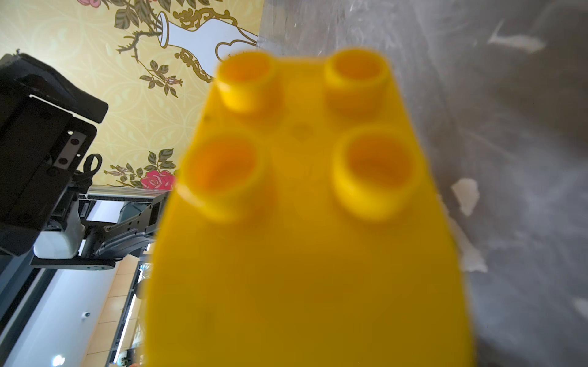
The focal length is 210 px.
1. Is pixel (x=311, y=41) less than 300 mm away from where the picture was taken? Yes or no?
Yes
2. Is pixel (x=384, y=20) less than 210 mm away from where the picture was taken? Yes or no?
Yes
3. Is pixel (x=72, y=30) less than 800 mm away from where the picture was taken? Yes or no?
Yes
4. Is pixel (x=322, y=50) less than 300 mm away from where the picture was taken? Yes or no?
Yes
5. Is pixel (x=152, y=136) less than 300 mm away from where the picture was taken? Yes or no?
No
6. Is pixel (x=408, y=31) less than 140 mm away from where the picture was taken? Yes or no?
Yes
